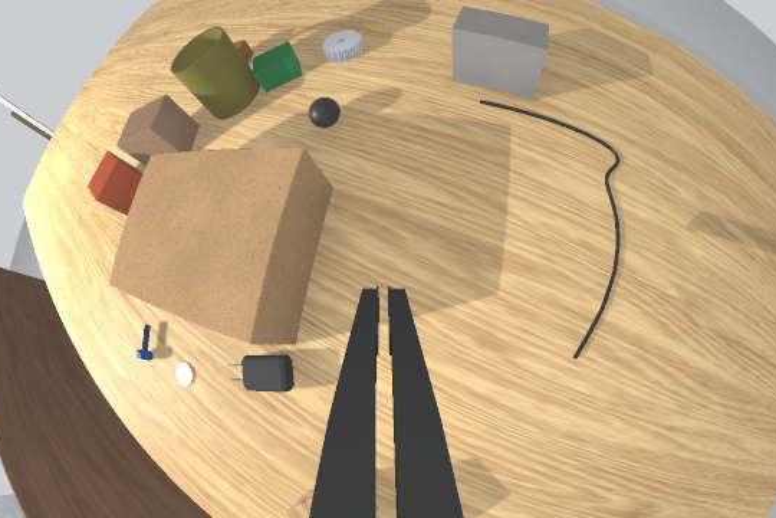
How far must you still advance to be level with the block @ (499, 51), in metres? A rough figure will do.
About 0.18 metres along the axis.
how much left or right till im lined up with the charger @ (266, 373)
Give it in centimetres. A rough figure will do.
Best guess: 9 centimetres to the left.
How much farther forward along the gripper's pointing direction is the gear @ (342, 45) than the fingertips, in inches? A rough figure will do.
The gear @ (342, 45): 11 inches.
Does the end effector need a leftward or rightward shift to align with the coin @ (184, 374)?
I'm going with left.
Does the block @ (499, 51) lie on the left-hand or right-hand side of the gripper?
My answer: right.
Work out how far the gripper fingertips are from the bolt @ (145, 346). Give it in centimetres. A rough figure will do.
Looks like 29 centimetres.
